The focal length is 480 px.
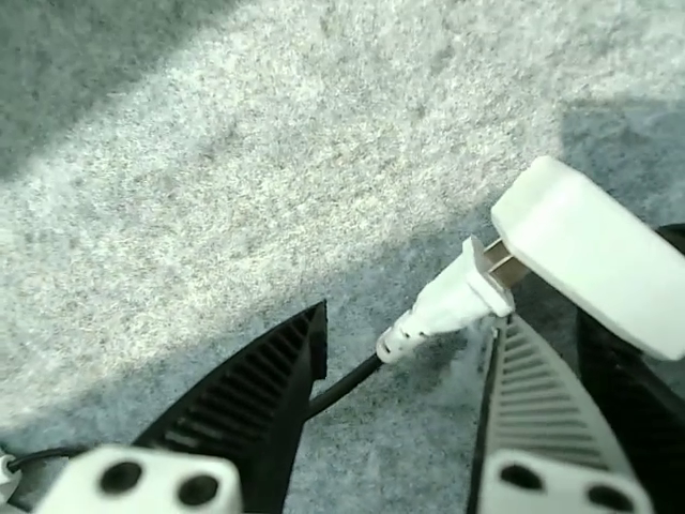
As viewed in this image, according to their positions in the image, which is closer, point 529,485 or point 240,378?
point 529,485

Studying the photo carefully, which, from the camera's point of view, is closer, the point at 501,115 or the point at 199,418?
the point at 199,418

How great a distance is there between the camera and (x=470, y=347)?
0.178m

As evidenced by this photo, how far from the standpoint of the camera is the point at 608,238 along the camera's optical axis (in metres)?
0.098

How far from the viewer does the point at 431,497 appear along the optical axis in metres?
0.208

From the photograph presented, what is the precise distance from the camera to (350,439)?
0.197m

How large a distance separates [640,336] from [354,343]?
0.322 ft

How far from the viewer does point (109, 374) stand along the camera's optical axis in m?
0.190

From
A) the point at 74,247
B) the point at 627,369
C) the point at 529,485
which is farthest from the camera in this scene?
the point at 74,247

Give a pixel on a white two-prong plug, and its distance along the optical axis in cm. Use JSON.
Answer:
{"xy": [448, 306], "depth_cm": 12.3}

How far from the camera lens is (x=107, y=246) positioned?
0.552 ft

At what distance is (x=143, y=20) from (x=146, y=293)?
8.9cm

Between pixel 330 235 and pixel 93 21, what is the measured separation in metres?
0.094

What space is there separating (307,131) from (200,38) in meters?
0.040

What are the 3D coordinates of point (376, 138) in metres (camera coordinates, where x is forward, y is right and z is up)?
(0.149, 0.010, 0.037)

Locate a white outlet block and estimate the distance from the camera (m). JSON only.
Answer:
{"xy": [589, 251], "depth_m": 0.099}

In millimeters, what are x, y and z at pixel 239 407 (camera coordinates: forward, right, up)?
(93, -20, -28)

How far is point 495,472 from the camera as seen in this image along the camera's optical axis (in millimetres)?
71

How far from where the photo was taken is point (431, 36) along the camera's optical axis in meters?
0.137
